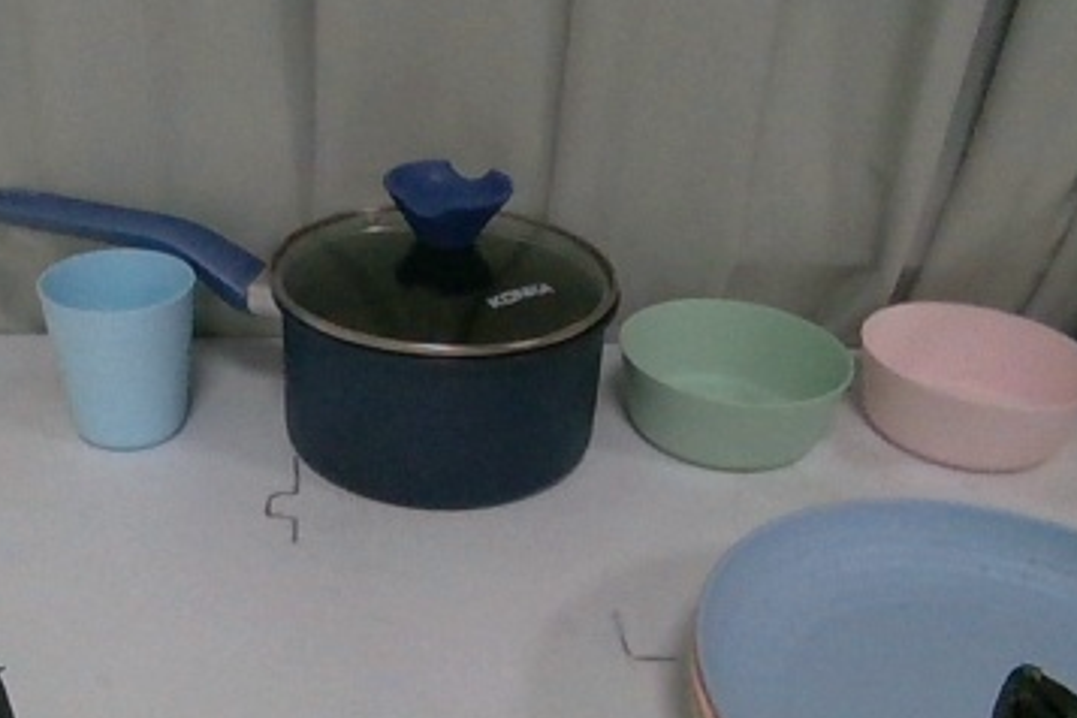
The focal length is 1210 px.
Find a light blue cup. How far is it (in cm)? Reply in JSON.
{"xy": [116, 306], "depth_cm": 62.0}
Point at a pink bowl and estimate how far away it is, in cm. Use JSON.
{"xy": [994, 360], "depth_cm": 67.1}
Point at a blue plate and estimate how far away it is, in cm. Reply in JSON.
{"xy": [861, 629], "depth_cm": 48.1}
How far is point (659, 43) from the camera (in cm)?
59.6
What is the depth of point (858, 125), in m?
0.637
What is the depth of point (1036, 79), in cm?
61.2
